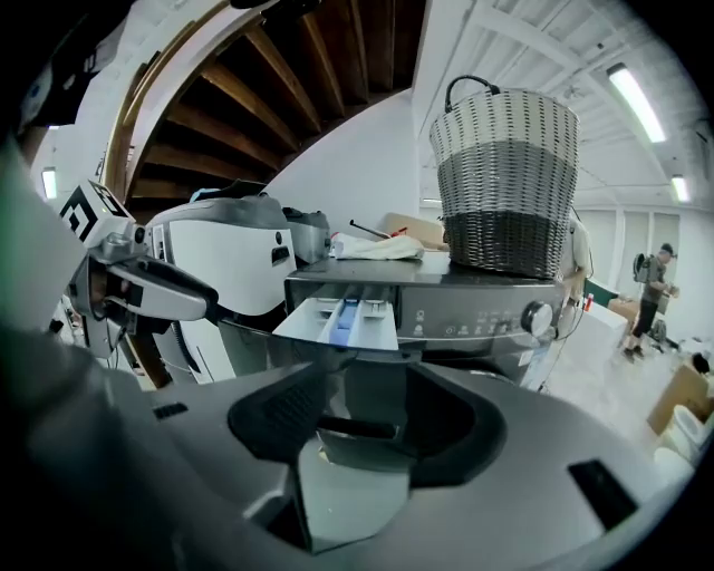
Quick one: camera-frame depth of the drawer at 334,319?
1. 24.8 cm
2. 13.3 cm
1.

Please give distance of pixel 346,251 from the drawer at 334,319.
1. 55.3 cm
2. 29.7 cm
2.

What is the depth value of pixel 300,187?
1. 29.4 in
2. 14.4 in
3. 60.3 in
3.

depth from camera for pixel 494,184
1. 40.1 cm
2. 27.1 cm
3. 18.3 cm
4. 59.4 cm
2.

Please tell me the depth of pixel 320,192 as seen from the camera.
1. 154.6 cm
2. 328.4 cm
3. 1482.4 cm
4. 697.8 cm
1.

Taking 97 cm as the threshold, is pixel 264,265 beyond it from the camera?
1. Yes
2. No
2.

